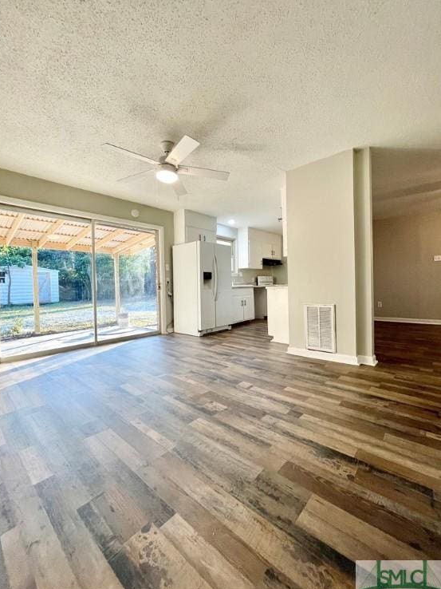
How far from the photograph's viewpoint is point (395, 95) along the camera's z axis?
2.06 meters

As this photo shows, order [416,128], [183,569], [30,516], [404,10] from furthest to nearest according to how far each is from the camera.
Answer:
[416,128], [404,10], [30,516], [183,569]

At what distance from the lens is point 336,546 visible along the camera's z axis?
36.1 inches

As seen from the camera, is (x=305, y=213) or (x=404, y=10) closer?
(x=404, y=10)

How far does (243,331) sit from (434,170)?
13.6 feet

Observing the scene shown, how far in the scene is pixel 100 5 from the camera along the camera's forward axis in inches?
52.2

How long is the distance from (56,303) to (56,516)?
368 cm

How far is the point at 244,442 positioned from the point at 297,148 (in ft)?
10.2

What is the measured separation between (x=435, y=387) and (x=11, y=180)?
561 cm

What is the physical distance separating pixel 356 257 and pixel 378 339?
2205mm

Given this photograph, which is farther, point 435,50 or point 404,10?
point 435,50

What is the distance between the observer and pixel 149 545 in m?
0.93

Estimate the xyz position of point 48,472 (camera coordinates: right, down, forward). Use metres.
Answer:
(-0.96, 0.99, 1.33)

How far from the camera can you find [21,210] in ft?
11.2

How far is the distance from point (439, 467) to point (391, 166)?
3.75 meters

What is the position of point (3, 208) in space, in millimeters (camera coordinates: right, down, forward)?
(-3033, -1203, 3267)

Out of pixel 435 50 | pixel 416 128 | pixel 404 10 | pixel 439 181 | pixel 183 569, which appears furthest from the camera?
pixel 439 181

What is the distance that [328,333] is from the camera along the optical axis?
124 inches

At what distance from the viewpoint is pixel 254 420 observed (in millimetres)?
1779

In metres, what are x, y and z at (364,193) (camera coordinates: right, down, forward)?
(1.76, -1.24, 2.92)

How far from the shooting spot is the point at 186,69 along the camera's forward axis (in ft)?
5.74

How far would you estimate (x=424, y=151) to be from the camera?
303 cm
